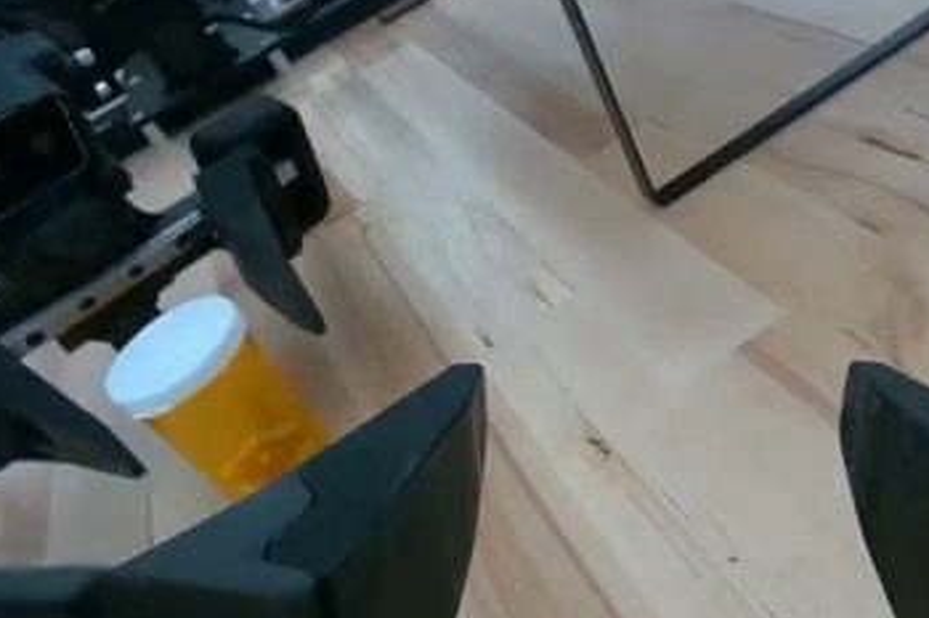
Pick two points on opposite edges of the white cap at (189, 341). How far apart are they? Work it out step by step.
Physical span ~ 4.3 cm
Endpoints: (124, 407), (229, 302)
Span in pixels = sqrt((229 - 124)**2 + (407 - 302)**2) = 148 px
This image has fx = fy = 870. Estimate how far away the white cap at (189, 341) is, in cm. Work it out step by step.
Distance = focal length * physical span / span in pixels = 870 * 4.3 / 148 = 25.3 cm
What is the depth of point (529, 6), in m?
0.58
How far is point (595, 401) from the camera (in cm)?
27.8
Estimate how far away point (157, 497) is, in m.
0.33
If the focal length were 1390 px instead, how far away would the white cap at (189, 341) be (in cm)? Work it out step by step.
Distance = focal length * physical span / span in pixels = 1390 * 4.3 / 148 = 40.4 cm
